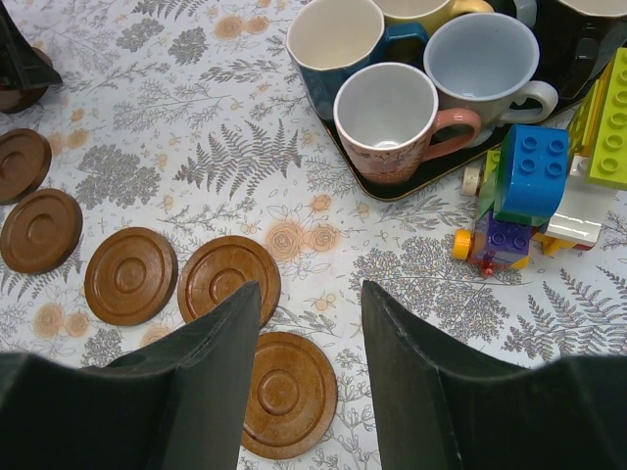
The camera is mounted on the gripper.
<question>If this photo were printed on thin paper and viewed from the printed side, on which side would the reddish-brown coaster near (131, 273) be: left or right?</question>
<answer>Left</answer>
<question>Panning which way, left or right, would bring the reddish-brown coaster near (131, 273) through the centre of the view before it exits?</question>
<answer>Left</answer>
